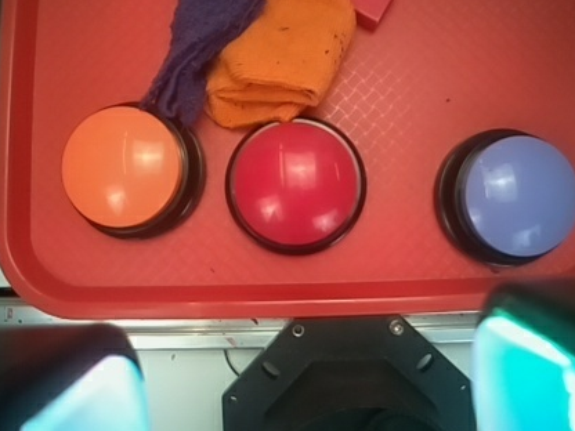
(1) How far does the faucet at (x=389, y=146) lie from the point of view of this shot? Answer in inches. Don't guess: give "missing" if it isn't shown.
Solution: missing
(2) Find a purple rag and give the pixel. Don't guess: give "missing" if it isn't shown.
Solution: (x=209, y=25)
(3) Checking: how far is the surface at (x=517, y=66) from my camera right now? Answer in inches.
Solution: 11.3 in
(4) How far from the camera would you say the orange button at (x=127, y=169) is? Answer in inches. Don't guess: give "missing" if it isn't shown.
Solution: 10.2 in
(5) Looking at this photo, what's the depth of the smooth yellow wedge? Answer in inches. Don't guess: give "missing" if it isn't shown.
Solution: missing
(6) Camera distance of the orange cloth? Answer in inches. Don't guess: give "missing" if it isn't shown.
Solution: 10.3 in
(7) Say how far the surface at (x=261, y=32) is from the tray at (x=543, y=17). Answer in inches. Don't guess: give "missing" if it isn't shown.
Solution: 7.6 in
